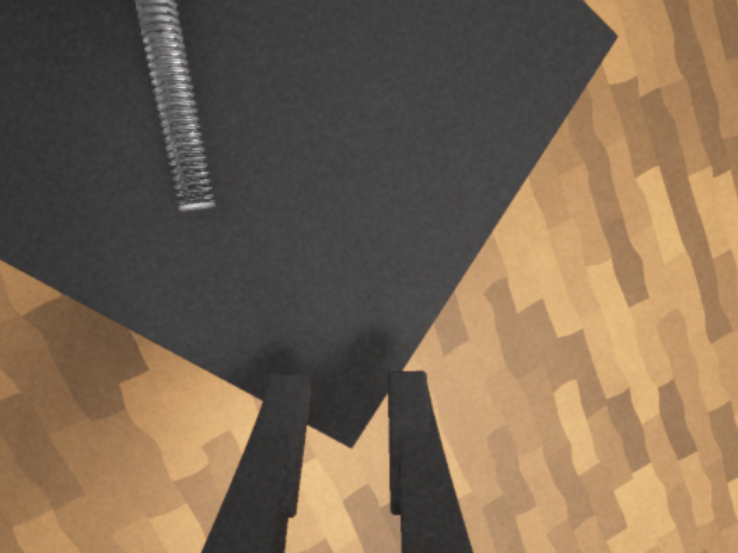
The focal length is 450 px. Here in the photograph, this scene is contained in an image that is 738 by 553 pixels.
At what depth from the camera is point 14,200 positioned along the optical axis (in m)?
0.098

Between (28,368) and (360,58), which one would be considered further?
(28,368)

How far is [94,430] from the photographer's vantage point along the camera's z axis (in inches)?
6.90

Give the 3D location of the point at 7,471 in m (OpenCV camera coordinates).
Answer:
(-0.134, 0.072, 0.171)

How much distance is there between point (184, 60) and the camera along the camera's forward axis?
95mm

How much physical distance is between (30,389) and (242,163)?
0.134 m

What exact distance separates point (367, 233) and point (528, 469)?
16.8 centimetres

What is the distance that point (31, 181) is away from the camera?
3.85 inches

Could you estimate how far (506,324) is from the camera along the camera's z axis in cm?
20.7

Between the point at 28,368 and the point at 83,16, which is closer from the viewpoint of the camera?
the point at 83,16

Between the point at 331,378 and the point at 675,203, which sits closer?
the point at 331,378

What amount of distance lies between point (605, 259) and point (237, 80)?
0.187m

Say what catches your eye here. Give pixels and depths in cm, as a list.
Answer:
- bolt (167, 62): 9.3 cm
- box (305, 137): 10.8 cm

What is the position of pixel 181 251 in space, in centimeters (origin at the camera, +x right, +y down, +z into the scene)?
(-4.3, -0.6, 10.5)

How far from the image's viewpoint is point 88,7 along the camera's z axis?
0.097 m

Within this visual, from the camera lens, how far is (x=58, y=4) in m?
0.096

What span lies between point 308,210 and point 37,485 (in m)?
0.159

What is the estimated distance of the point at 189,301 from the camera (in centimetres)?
10.6
